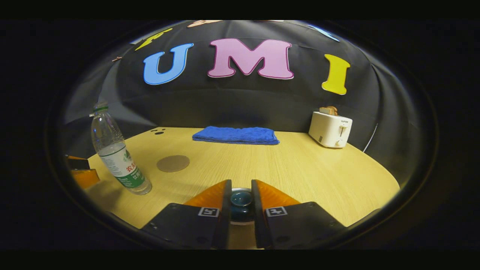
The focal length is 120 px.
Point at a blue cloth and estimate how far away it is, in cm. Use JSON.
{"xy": [235, 135], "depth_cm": 54.3}
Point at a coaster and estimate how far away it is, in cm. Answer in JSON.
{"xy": [173, 163], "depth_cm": 31.4}
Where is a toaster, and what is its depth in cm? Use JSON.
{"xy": [330, 128], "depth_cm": 39.7}
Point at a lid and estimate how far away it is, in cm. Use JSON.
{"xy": [241, 198], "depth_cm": 10.9}
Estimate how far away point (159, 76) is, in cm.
49.1
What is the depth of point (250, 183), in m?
0.249
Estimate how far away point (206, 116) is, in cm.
63.5
